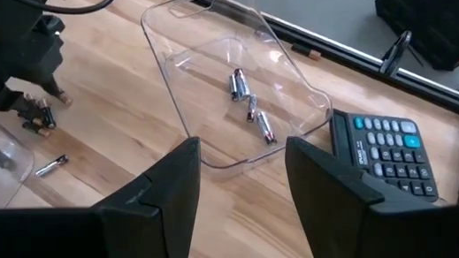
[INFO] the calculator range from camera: 0.401 m
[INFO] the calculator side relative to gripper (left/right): right
